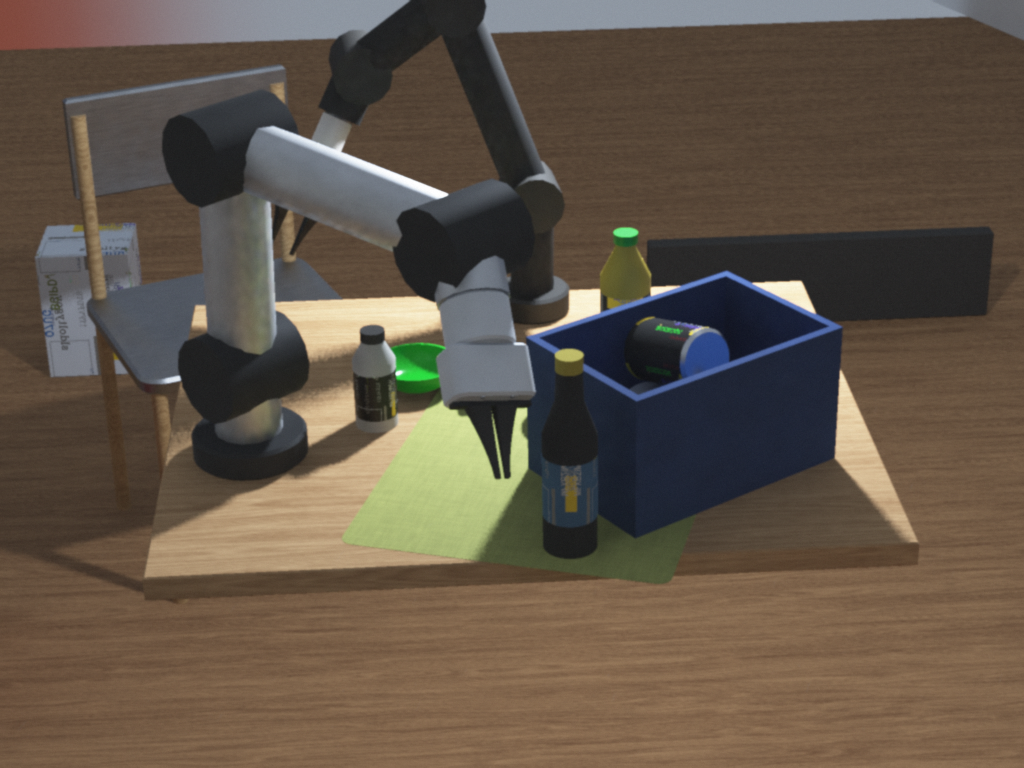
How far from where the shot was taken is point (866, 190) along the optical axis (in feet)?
18.206

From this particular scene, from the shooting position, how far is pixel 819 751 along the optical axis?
3364mm

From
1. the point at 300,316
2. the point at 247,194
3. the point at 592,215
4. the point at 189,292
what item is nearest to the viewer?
the point at 247,194

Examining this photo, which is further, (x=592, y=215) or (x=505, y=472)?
(x=592, y=215)

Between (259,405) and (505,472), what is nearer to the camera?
(505,472)

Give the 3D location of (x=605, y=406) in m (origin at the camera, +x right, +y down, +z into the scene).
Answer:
(0.102, 0.024, 2.246)

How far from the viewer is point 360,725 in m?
3.450

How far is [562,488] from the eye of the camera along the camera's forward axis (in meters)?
2.197

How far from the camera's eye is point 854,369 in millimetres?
4596

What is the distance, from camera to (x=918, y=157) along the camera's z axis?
5.763m

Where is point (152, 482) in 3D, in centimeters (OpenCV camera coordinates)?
(-73.0, 20.0, 419.8)

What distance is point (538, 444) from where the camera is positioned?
2383 mm

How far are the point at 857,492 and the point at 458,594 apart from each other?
1.555m

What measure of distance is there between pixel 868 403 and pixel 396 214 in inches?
96.35

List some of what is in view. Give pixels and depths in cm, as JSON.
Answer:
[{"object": "can", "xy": [672, 350], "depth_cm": 233.5}]

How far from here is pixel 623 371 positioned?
2.437m

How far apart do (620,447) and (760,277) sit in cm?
256.9

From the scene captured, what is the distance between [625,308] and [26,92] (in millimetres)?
4399
